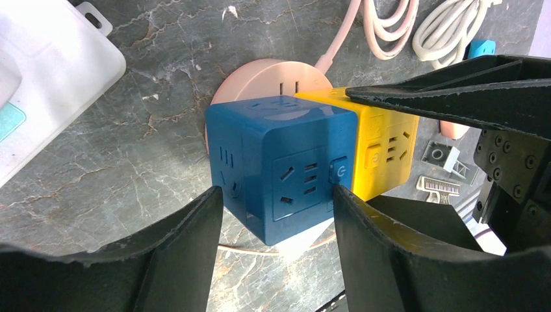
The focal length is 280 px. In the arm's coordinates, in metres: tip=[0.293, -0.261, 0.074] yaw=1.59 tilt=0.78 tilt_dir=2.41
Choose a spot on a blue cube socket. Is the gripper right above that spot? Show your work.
Blue cube socket: at (279, 162)
Spot straight below the gripper: (276, 192)
Gap right in the picture ≈ -0.011 m
Gap up in the picture ≈ 0.024 m
Picture right, in the arm's axes = (cos(yaw), sin(yaw)) = (cos(1.59), sin(1.59)) = (-0.019, 1.000)
Picture up, in the arm's axes = (-sin(yaw), cos(yaw)) = (-1.000, -0.019)
Move = gap right · picture right + gap up · picture up = -0.011 · (-0.019, 1.000) + 0.024 · (-1.000, -0.019) = (-0.024, -0.011) m
Target = tip + move = (0.293, -0.261) + (-0.024, -0.011) = (0.269, -0.272) m
Length of the move = √((-0.024)² + (-0.011)²) = 0.026 m
Lined up (within 0.02 m)? 0.026 ≥ 0.02, so no
